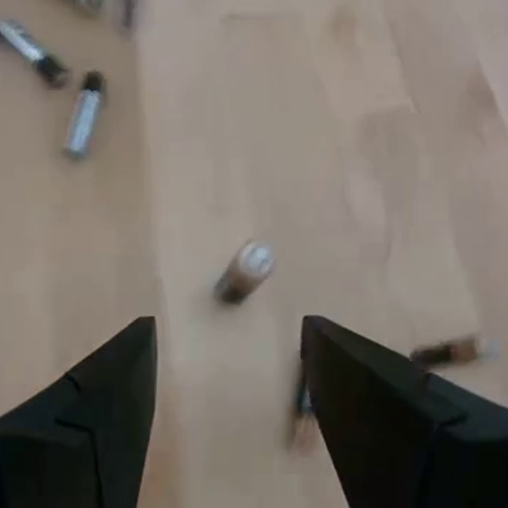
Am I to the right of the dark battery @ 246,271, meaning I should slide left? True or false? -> False
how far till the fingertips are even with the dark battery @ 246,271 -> 5.4 cm
